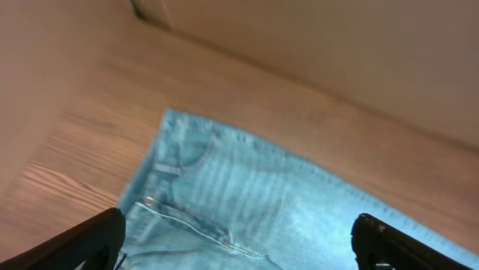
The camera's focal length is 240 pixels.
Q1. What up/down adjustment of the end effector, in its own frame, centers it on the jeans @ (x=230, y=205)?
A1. Down 251 mm.

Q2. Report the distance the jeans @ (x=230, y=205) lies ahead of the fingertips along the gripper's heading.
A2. 288 mm.

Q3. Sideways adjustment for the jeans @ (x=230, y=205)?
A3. Left 19 mm.

